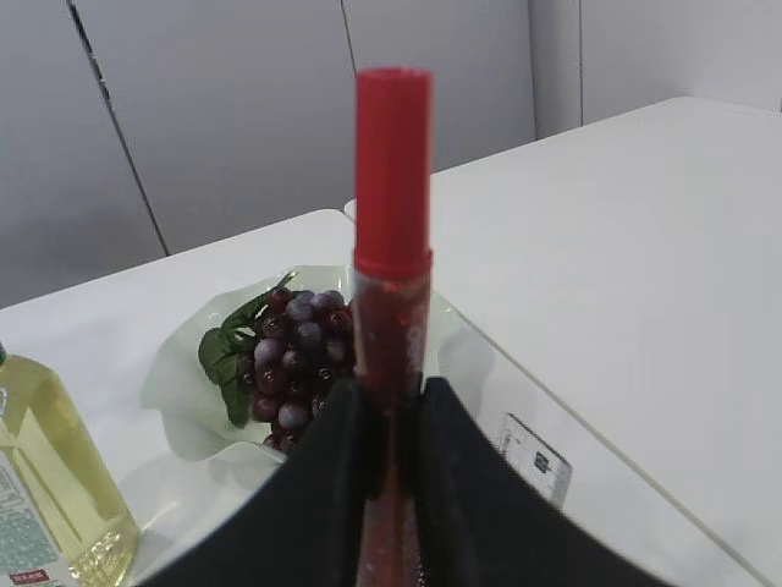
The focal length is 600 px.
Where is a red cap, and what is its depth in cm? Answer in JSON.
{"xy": [395, 94], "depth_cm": 8.6}
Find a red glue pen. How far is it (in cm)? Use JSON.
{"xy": [392, 262], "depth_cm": 9.5}
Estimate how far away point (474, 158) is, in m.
1.297
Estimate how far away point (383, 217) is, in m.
0.093
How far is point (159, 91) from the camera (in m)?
0.985
